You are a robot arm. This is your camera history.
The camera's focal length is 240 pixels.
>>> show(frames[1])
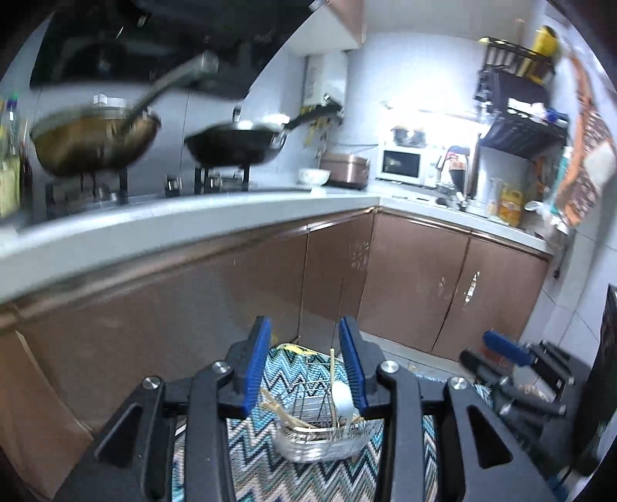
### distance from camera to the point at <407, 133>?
~50.8 inches.

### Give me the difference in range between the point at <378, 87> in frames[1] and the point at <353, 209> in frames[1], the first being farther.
~20.7 inches.

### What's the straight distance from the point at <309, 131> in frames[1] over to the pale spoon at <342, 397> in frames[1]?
~58.9 inches.

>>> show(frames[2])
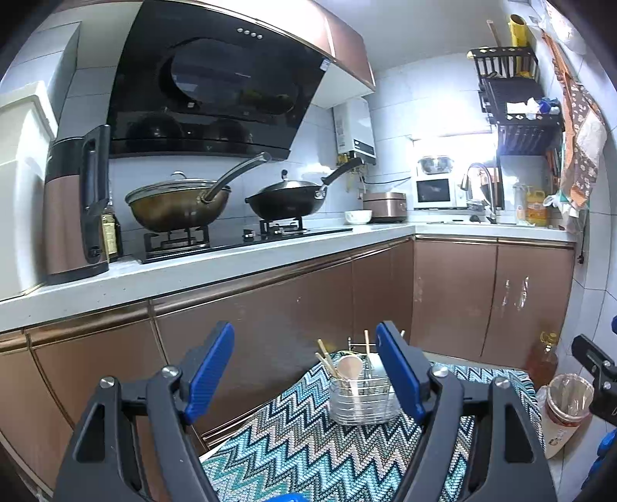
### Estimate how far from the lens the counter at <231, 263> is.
~16.7 inches.

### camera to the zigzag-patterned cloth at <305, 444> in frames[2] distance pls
~13.3 inches.

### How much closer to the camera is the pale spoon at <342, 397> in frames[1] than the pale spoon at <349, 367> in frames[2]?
5.7 inches.

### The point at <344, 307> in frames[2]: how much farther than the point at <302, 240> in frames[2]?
~4.8 inches.

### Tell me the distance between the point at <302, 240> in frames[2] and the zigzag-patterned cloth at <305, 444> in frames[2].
~18.0 inches.

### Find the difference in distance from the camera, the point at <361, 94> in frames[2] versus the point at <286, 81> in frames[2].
~16.4 inches.

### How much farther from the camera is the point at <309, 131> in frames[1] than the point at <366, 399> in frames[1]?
~51.4 inches.

